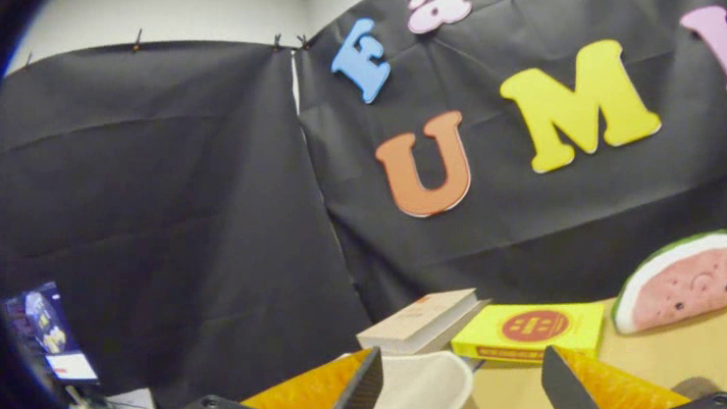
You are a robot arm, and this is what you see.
- the tan book at pixel (422, 321) camera range: 0.620m.
- the watermelon plush at pixel (696, 279) distance to camera: 0.290m.
- the yellow book at pixel (534, 330) distance from viewpoint: 0.472m.
- the spot at (540, 237) range from camera: 0.757m.
- foreground pick, the spot at (645, 353) vs the spot at (659, 95): The spot at (645, 353).
- the spot at (531, 189) camera range: 0.774m.
- nearer the camera, the spot at (304, 160) or the spot at (415, 284): The spot at (415, 284).
